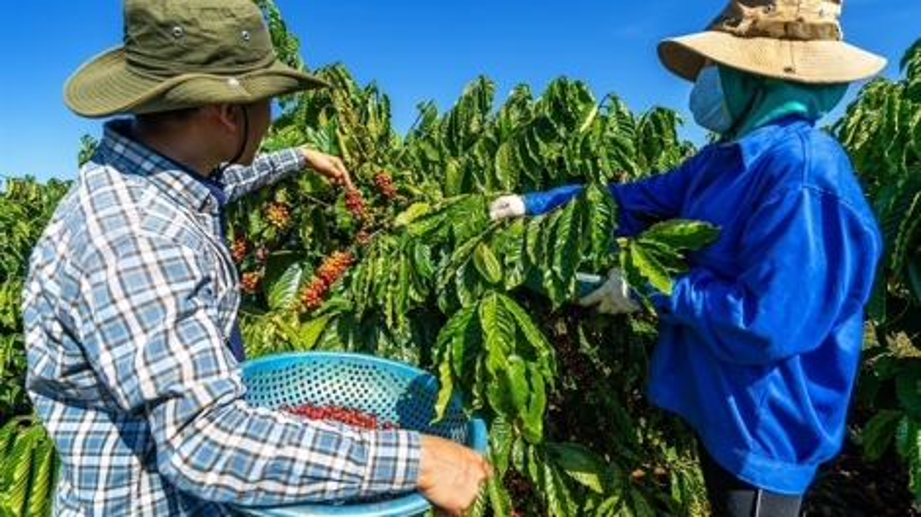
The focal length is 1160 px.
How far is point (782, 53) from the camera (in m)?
2.127
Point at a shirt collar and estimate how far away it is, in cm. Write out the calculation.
Pixel: (759, 140)
Edges: (716, 155), (806, 120)
Apparent size = sqrt((806 - 716)**2 + (155 - 120)**2) = 97 px
Actual size ~ 17.5 cm
Depth = focal length * actual size / apparent size = 1160 * 17.5 / 97 = 209.3 cm
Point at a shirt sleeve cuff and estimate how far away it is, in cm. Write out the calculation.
Pixel: (392, 463)
Edges: (379, 492), (406, 431)
Apparent size = sqrt((406 - 379)**2 + (492 - 431)**2) = 67 px
Actual size ~ 9.4 cm
Depth = focal length * actual size / apparent size = 1160 * 9.4 / 67 = 162.7 cm
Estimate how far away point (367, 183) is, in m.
2.852
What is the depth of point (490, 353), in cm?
211.9
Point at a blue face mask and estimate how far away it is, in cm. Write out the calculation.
Pixel: (710, 102)
Edges: (704, 67), (716, 132)
Apparent size = sqrt((716 - 704)**2 + (132 - 67)**2) = 66 px
Actual size ~ 13.0 cm
Depth = focal length * actual size / apparent size = 1160 * 13.0 / 66 = 228.5 cm
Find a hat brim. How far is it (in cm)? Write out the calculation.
Pixel: (173, 93)
Edges: (65, 91), (328, 85)
Apparent size = sqrt((328 - 65)**2 + (91 - 85)**2) = 263 px
Actual size ~ 39.1 cm
Depth = focal length * actual size / apparent size = 1160 * 39.1 / 263 = 172.5 cm
